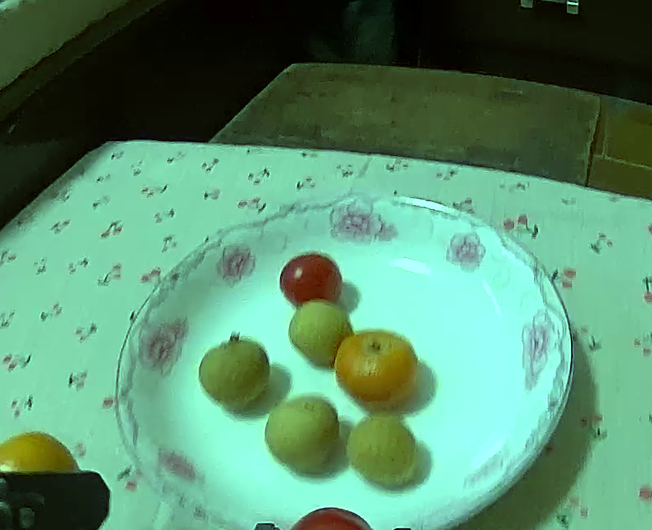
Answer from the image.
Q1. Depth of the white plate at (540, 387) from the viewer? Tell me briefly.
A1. It's roughly 0.220 metres from the lens.

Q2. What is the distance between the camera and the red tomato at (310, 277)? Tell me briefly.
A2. Looks like 0.280 metres.

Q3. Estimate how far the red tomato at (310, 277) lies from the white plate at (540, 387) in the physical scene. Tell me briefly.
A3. Approximately 0.114 metres.

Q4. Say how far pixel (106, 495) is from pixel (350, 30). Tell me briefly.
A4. About 0.895 metres, straight-line.

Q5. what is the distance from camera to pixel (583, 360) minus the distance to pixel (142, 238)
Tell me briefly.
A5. -0.120 metres, approximately.

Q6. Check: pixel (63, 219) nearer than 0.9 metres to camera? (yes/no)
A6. Yes

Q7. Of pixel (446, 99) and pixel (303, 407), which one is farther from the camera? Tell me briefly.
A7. Pixel (446, 99), by depth.

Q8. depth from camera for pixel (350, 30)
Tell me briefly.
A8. About 0.935 metres from the camera.

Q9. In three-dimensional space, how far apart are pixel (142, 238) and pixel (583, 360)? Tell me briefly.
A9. About 0.266 metres apart.

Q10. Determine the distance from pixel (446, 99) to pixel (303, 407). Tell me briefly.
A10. Roughly 0.325 metres in a straight line.

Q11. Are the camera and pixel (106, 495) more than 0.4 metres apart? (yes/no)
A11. No

